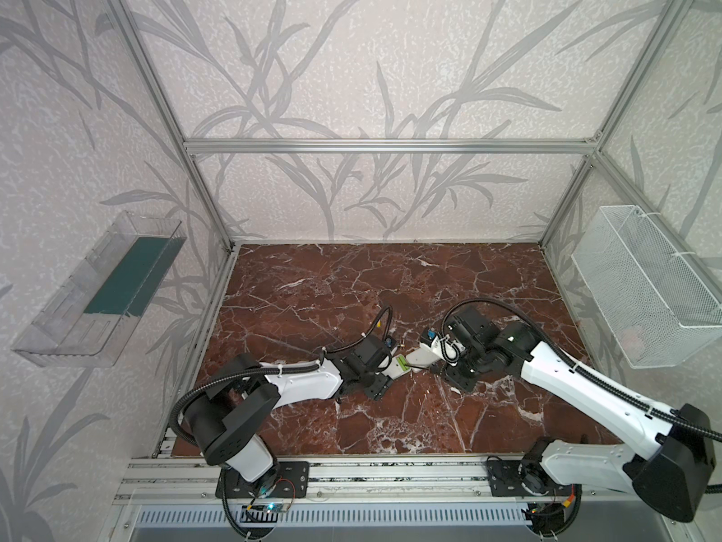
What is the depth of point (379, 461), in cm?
79.2
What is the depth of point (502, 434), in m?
0.826
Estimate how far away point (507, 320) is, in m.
1.042
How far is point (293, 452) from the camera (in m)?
0.798
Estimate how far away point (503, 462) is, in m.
0.772
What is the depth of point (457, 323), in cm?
63.1
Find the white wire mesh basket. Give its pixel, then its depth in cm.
(655, 307), 65.1 cm
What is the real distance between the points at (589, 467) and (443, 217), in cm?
85.4
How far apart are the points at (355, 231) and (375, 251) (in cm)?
11.3
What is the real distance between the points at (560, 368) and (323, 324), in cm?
68.5
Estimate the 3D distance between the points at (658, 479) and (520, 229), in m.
0.965
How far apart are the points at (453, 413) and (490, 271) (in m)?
0.523
